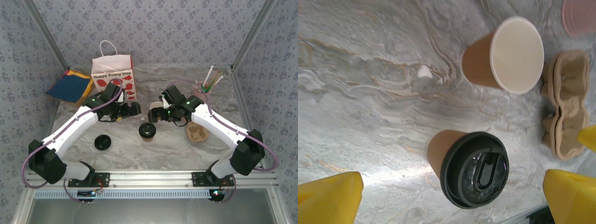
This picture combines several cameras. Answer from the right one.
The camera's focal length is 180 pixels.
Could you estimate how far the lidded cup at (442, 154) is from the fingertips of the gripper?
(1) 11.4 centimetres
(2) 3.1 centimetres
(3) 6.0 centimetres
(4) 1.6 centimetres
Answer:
1
